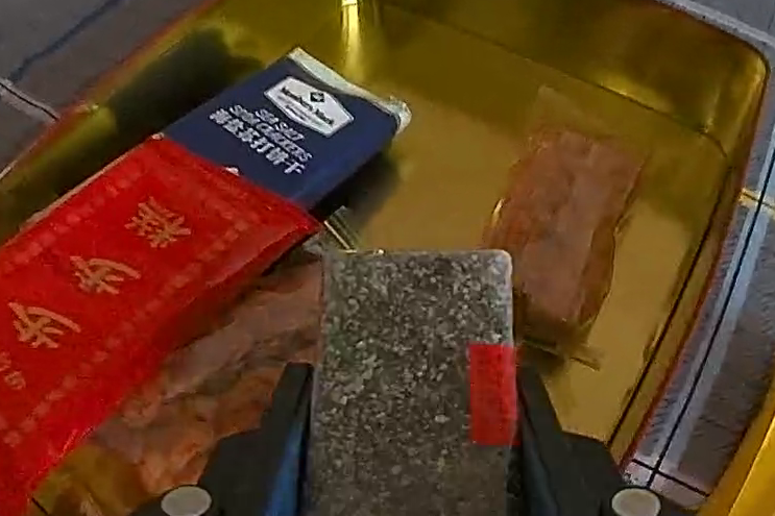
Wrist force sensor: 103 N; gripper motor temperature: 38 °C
Question: i need the depth for the red packet at column 88, row 315
(in cm) Leave out the unit.
Answer: 12.9

Question: Teleop here, how wide is the orange-brown packet at column 567, row 221 so I can set the jaws (cm)? Leave out the unit.
Answer: 3.7

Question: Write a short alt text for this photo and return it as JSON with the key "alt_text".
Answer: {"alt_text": "A gripper holds a speckled block above a shiny tin containing several packaged snacks."}

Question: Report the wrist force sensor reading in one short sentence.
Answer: The wrist force sensor reads 103 N.

Question: Next, the distance between the grey speckled snack block at column 416, row 377 and the orange-brown packet at column 567, row 221. (in cm) Leave out the unit.
Answer: 9.1

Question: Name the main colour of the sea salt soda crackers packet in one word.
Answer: Blue

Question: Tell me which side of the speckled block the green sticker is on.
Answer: The sticker is red, on the right.

